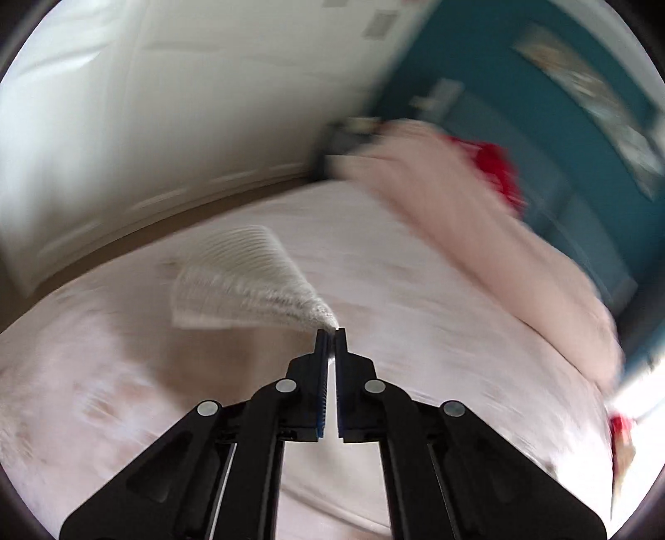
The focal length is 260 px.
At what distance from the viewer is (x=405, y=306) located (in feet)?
1.341

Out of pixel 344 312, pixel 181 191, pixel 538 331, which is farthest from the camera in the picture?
pixel 181 191

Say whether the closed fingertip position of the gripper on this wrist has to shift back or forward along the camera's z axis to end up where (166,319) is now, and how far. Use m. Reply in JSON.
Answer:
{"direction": "forward", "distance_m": 0.080}

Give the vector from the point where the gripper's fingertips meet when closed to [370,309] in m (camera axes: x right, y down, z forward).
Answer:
(0.056, 0.021, 0.234)

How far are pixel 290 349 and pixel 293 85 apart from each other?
3.618 ft

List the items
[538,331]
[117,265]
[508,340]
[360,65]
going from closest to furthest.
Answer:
[117,265], [508,340], [538,331], [360,65]

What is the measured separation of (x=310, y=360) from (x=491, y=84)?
178.5 centimetres

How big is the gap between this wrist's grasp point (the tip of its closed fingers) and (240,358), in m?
0.139

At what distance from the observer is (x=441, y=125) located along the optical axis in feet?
4.057

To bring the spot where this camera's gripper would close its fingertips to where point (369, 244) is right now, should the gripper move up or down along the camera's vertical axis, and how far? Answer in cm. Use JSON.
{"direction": "up", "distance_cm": 8.6}

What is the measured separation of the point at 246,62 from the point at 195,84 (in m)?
0.205

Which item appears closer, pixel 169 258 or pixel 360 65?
pixel 169 258

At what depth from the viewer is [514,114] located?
40.41 inches

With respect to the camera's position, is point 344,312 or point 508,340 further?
point 508,340

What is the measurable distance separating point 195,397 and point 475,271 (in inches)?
26.79

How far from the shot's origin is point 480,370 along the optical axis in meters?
0.387

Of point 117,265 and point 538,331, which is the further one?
point 538,331

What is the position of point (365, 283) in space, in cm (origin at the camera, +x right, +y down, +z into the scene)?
(5.2, 2.0, 40.1)

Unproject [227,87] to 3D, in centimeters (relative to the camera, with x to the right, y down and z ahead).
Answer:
(-36.2, -63.6, 66.6)

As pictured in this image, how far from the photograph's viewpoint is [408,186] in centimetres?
63.4

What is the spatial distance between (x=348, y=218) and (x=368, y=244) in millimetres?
75

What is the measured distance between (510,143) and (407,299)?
1.391 metres

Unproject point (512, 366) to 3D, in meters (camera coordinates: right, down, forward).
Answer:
(0.409, 0.218, 0.446)

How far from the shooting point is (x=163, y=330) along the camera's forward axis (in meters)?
0.201

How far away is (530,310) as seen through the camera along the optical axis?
60.5 centimetres

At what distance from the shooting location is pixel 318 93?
1.048 metres

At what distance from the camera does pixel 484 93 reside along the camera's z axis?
105.9 cm
